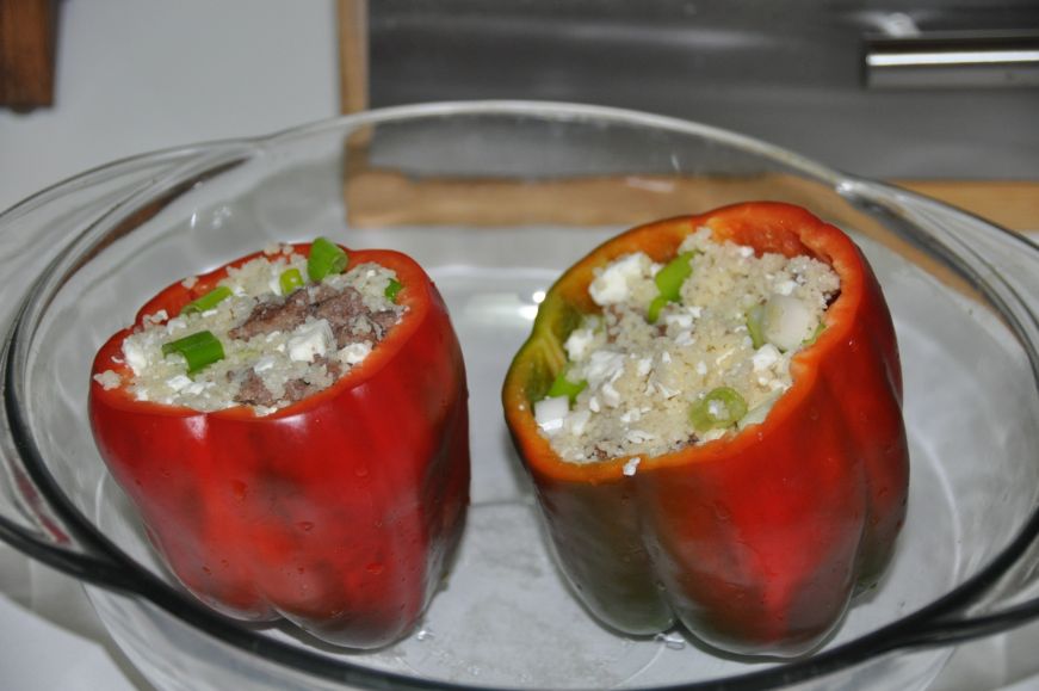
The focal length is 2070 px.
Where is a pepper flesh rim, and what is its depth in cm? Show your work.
Position in the image: (663, 248)
Endpoints: (509, 424), (853, 245)
Apparent size = √((853 − 509)² + (424 − 245)²) = 388 px
Actual size ≈ 8.3 cm
Distance from the camera = focal length × actual size ÷ apparent size = 2070 × 8.3 ÷ 388 = 44.3 cm
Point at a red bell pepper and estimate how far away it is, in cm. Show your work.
Position in the image: (747, 486)
Endpoints: (665, 629), (836, 228)
Apparent size = √((836 − 665)² + (629 − 228)²) = 436 px
Actual size ≈ 9.1 cm
Distance from the camera = focal length × actual size ÷ apparent size = 2070 × 9.1 ÷ 436 = 43.2 cm
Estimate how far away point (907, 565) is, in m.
0.460
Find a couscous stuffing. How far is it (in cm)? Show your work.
Position in the image: (261, 334)
Endpoints: (99, 382), (395, 291)
Apparent size = √((395 − 99)² + (382 − 291)²) = 310 px
Actual size ≈ 6.5 cm
Distance from the camera = focal length × actual size ÷ apparent size = 2070 × 6.5 ÷ 310 = 43.4 cm
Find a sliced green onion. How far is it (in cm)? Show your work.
Position in the image: (669, 283)
Endpoints: (648, 320), (688, 252)
Apparent size = √((688 − 648)² + (320 − 252)²) = 79 px
Actual size ≈ 1.8 cm
Distance from the camera = focal length × actual size ÷ apparent size = 2070 × 1.8 ÷ 79 = 47.2 cm
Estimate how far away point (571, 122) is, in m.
0.542
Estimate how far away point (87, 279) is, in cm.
48.6
